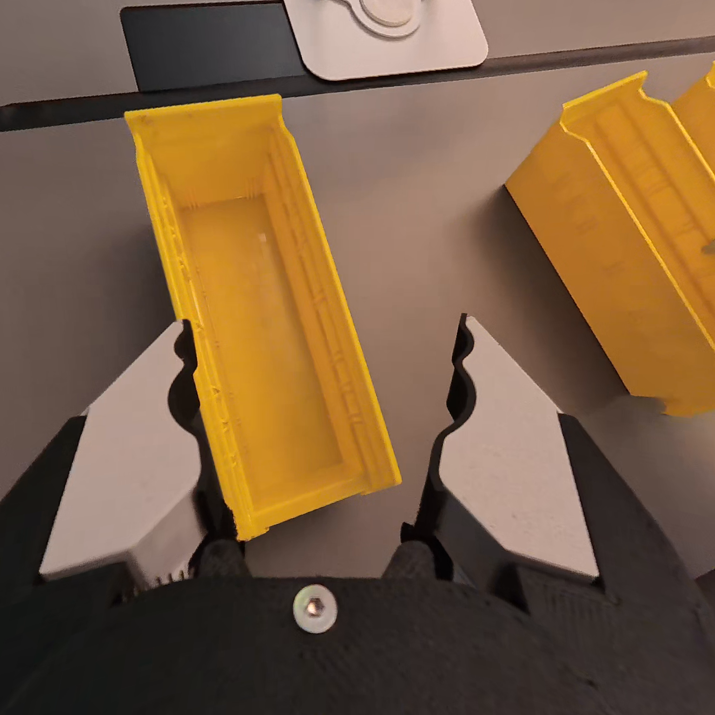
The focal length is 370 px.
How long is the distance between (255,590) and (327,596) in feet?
0.033

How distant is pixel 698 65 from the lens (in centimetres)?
53.5

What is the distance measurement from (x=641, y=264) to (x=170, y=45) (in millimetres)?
481

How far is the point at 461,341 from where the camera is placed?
0.122 m

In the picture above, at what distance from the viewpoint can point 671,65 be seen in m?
0.522

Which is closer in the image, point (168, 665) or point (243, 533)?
point (168, 665)

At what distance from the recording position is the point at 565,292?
0.422 meters

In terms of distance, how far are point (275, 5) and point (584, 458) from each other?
0.518m

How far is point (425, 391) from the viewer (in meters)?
0.363

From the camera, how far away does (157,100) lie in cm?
33.7

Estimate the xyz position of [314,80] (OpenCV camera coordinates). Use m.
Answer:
(-0.047, -0.291, 0.384)

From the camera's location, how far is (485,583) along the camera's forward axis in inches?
2.66

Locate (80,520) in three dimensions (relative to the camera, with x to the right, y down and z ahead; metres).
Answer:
(-0.048, 0.028, 0.062)

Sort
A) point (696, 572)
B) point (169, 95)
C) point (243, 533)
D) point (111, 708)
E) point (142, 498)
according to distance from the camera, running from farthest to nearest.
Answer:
1. point (696, 572)
2. point (169, 95)
3. point (243, 533)
4. point (142, 498)
5. point (111, 708)

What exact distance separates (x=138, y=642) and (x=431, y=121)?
1.585ft

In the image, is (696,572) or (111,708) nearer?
(111,708)

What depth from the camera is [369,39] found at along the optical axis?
1.326ft

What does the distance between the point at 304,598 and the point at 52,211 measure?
38.9cm

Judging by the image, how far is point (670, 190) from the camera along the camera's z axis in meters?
0.363

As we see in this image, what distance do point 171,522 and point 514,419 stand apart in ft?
0.242

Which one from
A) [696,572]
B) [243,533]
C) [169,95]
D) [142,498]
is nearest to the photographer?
[142,498]

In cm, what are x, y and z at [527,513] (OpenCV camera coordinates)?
(2.9, 2.7, 6.9)

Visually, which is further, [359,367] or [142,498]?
[359,367]
